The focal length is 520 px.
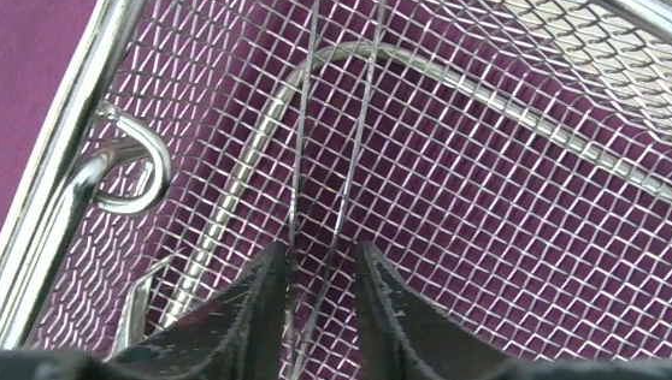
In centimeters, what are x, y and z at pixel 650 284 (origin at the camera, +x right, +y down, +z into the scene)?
(9.3, 2.8, 15.3)

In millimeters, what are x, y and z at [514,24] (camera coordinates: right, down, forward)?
(42, -39, 123)

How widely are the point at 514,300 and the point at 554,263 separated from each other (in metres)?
0.02

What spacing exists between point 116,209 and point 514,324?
0.12 metres

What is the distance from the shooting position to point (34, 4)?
0.481 feet

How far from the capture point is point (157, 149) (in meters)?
0.09

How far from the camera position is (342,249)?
15.5 cm

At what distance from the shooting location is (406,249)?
153mm

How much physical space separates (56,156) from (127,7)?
0.088ft

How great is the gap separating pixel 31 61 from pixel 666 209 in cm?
18.9

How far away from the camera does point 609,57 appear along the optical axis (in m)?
0.11

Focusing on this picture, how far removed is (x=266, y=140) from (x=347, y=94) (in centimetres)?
2.7

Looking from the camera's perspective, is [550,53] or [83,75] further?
[550,53]

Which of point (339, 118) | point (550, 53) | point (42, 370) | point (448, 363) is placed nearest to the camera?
point (42, 370)

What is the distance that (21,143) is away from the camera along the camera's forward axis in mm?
154

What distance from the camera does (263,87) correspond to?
14.8 cm

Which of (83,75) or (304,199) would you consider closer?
(83,75)

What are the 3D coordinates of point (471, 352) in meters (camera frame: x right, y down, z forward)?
(0.019, 0.023, 0.074)

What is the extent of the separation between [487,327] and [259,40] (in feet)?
0.35

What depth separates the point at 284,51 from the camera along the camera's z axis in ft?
0.48

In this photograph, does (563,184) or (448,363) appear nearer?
(448,363)

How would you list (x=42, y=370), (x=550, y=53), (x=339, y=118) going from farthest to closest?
1. (x=339, y=118)
2. (x=550, y=53)
3. (x=42, y=370)

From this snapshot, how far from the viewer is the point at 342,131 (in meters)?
0.15
